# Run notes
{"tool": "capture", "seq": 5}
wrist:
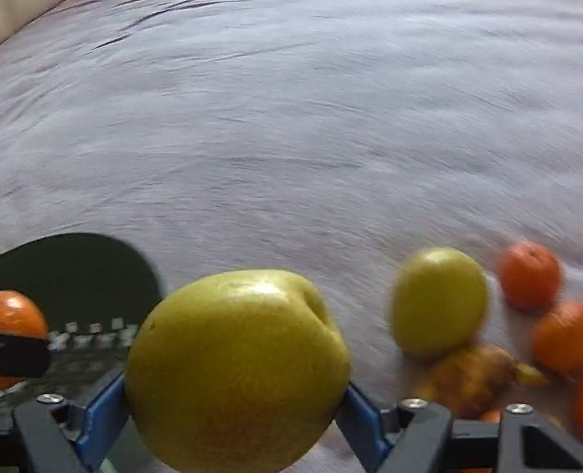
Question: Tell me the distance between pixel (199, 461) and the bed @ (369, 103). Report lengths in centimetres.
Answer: 48cm

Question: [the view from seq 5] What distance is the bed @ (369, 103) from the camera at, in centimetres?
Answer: 53cm

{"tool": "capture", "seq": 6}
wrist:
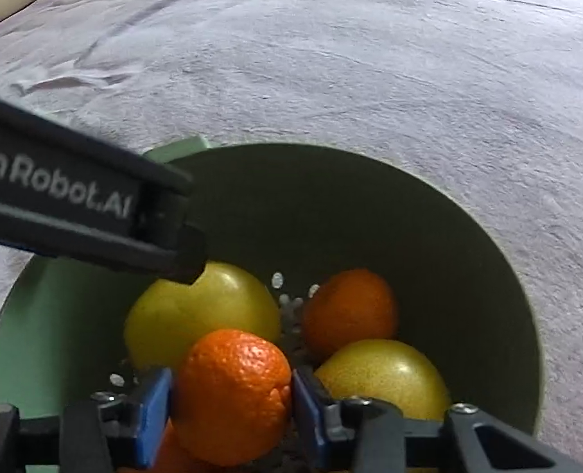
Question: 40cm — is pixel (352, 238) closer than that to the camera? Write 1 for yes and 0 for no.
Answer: 1

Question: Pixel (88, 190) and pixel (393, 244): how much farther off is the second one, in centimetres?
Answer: 14cm

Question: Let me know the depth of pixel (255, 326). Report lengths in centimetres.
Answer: 19cm

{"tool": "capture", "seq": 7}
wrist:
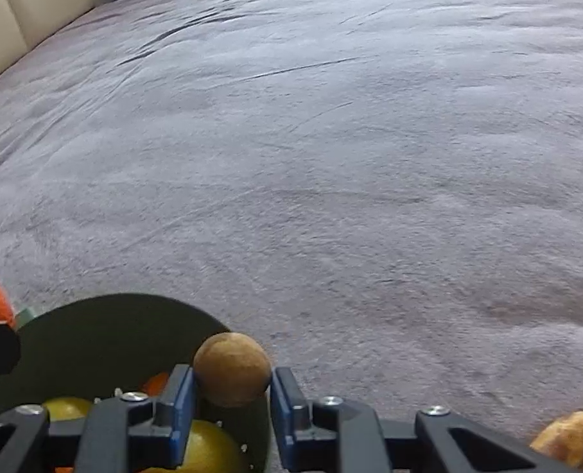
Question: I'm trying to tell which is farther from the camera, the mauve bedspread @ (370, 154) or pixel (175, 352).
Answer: the mauve bedspread @ (370, 154)

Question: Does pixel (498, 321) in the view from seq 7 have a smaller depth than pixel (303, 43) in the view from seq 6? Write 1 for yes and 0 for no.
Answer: 1

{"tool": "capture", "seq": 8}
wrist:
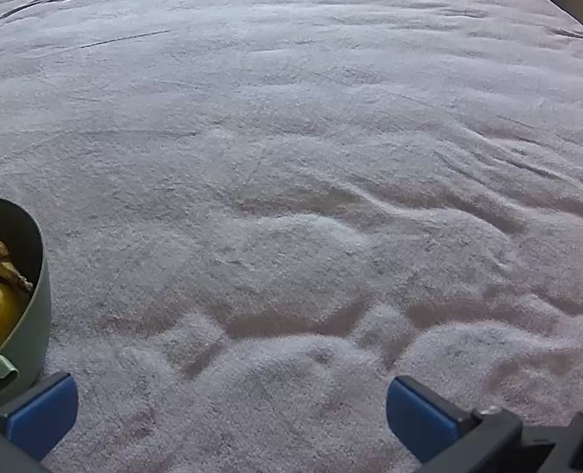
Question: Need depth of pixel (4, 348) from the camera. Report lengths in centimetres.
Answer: 21cm

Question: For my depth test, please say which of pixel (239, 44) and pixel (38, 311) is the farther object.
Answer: pixel (239, 44)

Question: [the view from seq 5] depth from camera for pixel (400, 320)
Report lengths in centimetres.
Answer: 28cm

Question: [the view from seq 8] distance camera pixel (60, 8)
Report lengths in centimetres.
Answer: 86cm

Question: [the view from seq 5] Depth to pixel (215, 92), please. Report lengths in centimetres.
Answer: 61cm

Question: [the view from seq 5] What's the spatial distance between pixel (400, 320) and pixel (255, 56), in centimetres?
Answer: 53cm

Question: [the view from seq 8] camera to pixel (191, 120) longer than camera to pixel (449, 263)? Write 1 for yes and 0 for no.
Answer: 1

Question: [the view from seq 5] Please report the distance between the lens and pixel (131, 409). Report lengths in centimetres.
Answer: 12cm

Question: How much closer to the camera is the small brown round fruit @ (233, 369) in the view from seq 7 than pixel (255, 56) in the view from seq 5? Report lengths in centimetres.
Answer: 55cm

